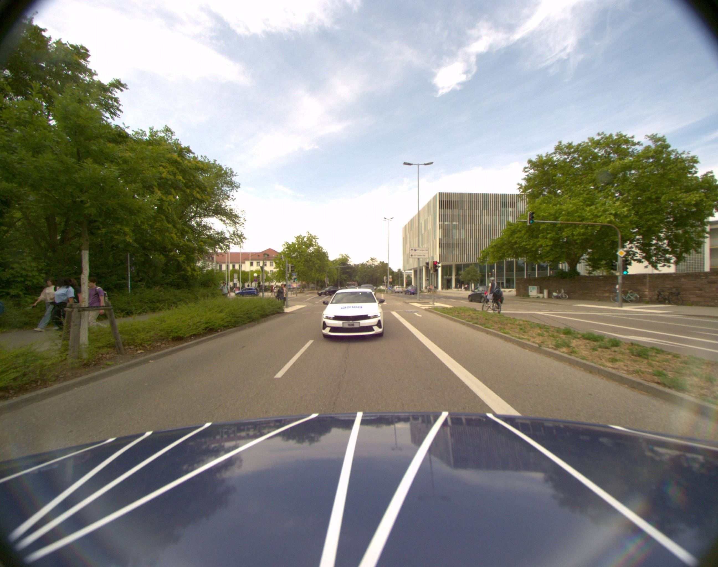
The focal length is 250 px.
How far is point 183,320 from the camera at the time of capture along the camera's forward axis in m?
7.67

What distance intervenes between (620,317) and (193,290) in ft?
83.3

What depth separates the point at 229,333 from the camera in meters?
8.64

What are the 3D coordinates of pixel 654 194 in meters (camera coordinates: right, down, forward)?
(22.77, -7.11, 19.55)

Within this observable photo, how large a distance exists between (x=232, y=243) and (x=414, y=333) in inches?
1064

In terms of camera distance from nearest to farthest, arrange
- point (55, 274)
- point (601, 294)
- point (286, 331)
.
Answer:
point (286, 331) → point (55, 274) → point (601, 294)

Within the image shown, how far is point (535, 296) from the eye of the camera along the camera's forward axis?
1147 inches

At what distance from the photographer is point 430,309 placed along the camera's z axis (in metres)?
15.8

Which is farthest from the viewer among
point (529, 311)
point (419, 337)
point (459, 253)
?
point (459, 253)

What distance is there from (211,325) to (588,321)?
49.3 feet

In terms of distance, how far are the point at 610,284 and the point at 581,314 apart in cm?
1192

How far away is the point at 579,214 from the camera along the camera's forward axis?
19.7 metres

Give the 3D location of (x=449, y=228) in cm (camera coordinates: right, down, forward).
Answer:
(2539, -1646, 7175)

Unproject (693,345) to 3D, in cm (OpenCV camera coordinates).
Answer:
(882, 157, 668)

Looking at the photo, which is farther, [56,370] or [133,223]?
[133,223]

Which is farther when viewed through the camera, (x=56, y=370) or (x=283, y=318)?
(x=283, y=318)

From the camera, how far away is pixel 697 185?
1896 cm

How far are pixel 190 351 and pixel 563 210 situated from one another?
26.7 metres

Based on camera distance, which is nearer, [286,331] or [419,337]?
[419,337]

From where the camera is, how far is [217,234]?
91.6ft

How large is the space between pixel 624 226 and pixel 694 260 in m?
39.5

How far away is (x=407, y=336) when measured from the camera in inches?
312

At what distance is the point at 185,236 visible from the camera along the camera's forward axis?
1901 cm
